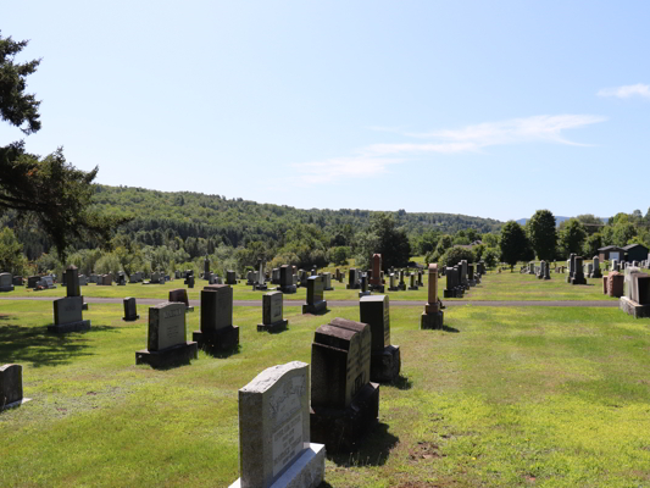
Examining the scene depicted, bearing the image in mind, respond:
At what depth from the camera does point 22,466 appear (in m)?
5.83

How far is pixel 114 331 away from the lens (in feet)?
57.2

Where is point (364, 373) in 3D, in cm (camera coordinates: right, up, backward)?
(62, -207, -734)

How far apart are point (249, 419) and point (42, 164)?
55.5 ft

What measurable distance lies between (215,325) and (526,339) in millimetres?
9076

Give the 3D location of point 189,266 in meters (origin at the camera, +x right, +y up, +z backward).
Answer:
(-20.96, -3.49, -70.65)

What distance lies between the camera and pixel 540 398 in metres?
8.37

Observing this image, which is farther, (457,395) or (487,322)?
(487,322)

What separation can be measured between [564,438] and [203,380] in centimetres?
711

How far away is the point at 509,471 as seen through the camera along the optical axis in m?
5.69

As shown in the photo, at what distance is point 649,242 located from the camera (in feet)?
249

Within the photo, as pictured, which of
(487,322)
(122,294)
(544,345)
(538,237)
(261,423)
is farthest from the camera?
(538,237)

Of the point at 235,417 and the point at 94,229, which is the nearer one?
the point at 235,417

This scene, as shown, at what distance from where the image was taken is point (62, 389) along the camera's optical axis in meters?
9.21

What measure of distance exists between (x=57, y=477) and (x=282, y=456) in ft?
9.76

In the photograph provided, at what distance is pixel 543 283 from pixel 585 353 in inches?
891

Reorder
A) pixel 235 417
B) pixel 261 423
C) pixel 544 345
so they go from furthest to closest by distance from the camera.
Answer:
pixel 544 345
pixel 235 417
pixel 261 423

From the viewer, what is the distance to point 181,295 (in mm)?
19629

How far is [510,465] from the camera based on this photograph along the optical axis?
584cm

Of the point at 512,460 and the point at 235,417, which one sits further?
the point at 235,417

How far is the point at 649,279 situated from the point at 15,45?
2458 cm

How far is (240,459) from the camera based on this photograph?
14.5 ft

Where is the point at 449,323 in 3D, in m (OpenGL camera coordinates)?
(4.39, -2.83, -16.34)
